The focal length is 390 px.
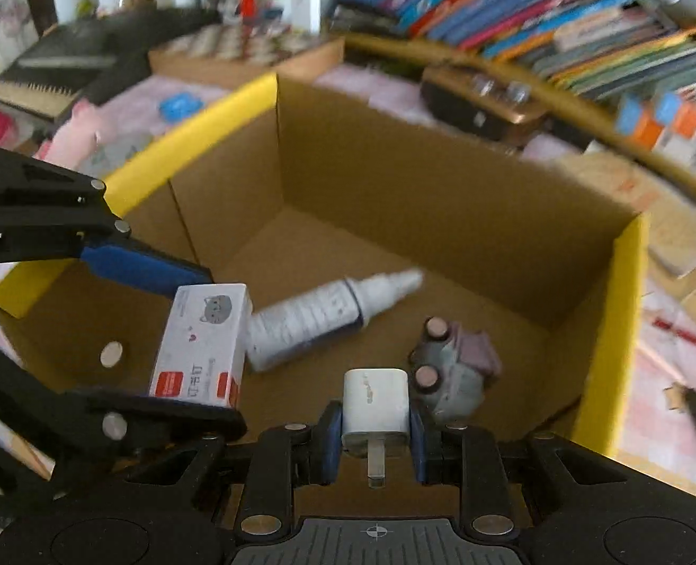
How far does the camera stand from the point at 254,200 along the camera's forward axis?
0.924 feet

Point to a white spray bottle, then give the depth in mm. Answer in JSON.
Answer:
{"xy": [319, 316], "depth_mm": 220}

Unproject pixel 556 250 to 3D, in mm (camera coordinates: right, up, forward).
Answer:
(117, 20, 202)

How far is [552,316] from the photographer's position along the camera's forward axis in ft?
0.77

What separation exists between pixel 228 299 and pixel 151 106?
463mm

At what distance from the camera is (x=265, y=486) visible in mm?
65

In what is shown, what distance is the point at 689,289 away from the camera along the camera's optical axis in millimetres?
270

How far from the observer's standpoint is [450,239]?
24.6 cm

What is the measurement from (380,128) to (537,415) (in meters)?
0.18

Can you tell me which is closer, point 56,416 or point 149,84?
point 56,416

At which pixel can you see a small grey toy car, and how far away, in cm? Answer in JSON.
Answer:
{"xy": [454, 367], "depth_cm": 19.0}

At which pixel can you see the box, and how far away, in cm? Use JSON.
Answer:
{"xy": [610, 340], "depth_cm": 12.7}

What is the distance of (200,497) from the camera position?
0.06m

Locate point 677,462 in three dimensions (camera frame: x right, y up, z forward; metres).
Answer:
(0.228, -0.121, 0.182)

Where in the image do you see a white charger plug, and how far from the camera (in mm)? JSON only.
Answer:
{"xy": [376, 406], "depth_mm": 119}

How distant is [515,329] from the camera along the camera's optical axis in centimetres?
24.9

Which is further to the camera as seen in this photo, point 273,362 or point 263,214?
point 263,214

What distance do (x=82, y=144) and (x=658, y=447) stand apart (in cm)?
55.5

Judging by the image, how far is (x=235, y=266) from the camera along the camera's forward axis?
28.2 centimetres

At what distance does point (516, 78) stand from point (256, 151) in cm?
38.3
